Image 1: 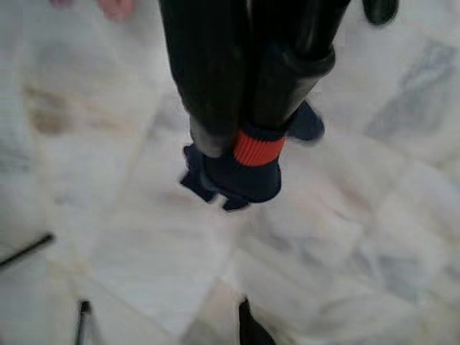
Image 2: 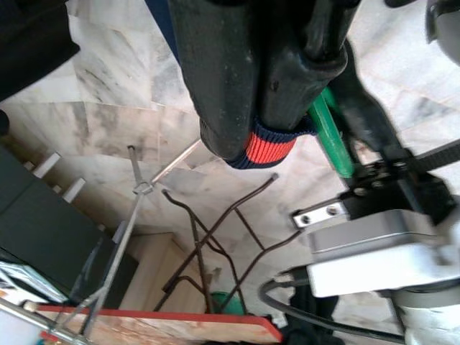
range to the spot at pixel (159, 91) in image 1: 0.642 m
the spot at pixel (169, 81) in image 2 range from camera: 1.034 m
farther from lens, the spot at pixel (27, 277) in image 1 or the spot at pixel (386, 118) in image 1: the spot at pixel (27, 277) in image 1
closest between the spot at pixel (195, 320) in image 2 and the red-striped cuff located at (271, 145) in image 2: the red-striped cuff located at (271, 145) in image 2
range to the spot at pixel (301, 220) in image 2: 0.192 m
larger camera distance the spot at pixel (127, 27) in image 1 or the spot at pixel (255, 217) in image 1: the spot at pixel (255, 217) in image 1
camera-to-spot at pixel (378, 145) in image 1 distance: 0.667 m
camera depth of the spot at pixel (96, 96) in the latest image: 1.154 m
